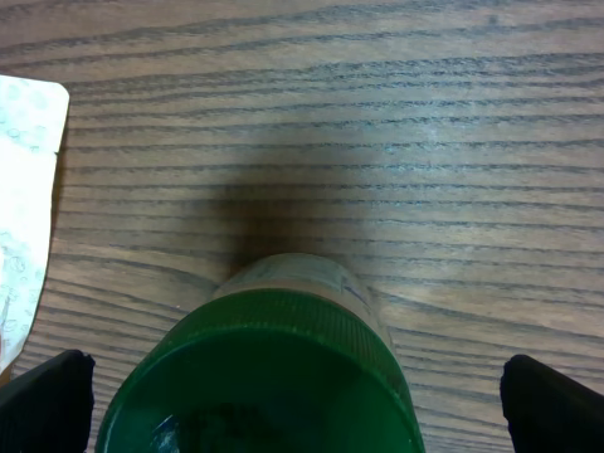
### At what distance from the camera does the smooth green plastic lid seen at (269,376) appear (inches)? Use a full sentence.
The camera depth at the smooth green plastic lid seen at (269,376) is 2.9 inches.

